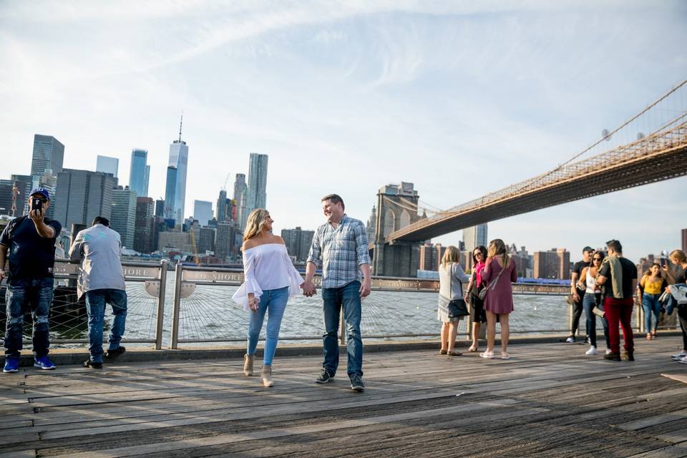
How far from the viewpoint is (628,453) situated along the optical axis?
96.7 inches

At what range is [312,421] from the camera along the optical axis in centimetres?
283

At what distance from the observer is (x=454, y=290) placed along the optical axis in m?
5.82

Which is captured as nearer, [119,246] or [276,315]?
[276,315]

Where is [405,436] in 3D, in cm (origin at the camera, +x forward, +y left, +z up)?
(261, -33, -112)

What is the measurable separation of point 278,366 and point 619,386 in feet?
9.95

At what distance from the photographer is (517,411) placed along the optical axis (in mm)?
3189

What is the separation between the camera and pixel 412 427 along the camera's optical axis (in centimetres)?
277

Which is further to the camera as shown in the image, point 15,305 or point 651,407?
point 15,305

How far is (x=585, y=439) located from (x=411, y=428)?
0.95m

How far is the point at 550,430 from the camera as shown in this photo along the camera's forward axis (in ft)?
9.19

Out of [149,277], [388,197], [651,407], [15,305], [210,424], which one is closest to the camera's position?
[210,424]

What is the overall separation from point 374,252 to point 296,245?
76.3 ft

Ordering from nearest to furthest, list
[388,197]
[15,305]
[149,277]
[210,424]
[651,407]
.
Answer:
[210,424] < [651,407] < [15,305] < [149,277] < [388,197]

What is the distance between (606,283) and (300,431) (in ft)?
15.0

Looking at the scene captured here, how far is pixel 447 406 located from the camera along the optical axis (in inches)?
129

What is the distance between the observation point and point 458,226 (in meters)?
41.5

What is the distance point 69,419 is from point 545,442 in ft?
8.62

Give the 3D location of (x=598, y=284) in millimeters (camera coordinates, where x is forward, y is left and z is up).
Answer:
(5711, -3014, -655)

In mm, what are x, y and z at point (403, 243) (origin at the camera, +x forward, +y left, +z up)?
(49500, -6118, -1502)

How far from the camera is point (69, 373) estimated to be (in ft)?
13.1

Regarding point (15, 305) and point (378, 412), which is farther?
point (15, 305)

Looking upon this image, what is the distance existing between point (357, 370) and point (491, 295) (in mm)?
2785
